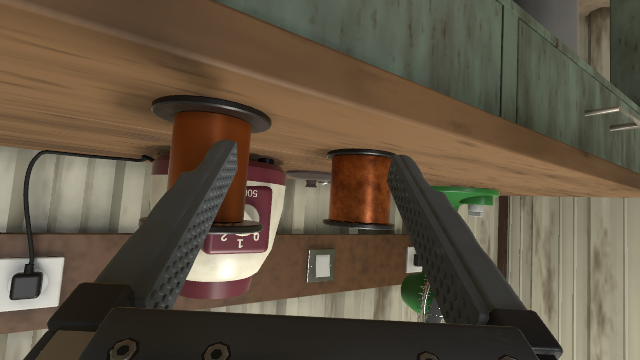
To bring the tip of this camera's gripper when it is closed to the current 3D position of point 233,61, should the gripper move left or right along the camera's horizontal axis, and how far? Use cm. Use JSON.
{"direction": "left", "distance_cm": 3.7}

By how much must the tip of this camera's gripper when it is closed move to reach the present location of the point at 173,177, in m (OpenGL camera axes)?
(-0.089, -0.008, -0.030)

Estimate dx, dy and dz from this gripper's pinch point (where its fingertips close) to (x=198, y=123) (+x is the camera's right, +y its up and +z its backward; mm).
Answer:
(-73, 26, -28)

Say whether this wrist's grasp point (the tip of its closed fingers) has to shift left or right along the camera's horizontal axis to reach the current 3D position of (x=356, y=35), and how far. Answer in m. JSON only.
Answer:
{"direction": "right", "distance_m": 0.028}

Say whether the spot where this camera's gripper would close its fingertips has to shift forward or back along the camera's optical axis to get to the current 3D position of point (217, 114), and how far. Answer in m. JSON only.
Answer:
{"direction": "forward", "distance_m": 0.030}

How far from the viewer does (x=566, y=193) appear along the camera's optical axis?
679 millimetres

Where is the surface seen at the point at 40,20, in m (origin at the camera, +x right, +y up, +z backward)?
(-0.100, 0.057, -0.112)

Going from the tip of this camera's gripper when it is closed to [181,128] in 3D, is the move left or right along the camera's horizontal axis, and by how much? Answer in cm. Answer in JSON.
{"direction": "left", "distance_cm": 8.5}

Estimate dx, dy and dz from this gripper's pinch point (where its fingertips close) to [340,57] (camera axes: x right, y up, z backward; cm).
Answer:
(1.5, 6.0, -1.1)

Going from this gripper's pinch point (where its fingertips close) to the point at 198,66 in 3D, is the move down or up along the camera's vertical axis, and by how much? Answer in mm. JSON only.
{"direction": "up", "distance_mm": 42}

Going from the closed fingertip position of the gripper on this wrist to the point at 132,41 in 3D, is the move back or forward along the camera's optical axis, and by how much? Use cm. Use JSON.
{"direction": "back", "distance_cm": 4.4}

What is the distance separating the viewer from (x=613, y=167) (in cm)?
45.1

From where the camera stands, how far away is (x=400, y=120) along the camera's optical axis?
0.682ft

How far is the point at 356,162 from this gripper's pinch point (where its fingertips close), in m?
0.159

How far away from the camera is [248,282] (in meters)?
0.437

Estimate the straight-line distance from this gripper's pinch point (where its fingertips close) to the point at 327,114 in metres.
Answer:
0.050

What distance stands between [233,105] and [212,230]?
75 mm

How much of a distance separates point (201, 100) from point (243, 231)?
0.082 metres

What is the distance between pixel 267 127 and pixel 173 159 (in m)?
0.068

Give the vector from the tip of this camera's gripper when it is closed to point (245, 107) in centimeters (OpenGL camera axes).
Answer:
(-4.3, 3.5, -2.7)
